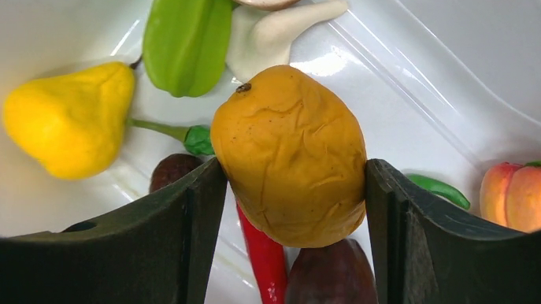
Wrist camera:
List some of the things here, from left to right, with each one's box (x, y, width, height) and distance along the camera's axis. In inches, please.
- yellow pear: [2, 61, 133, 119]; 8.6 in
- green chili pepper: [128, 118, 86, 38]; 10.4 in

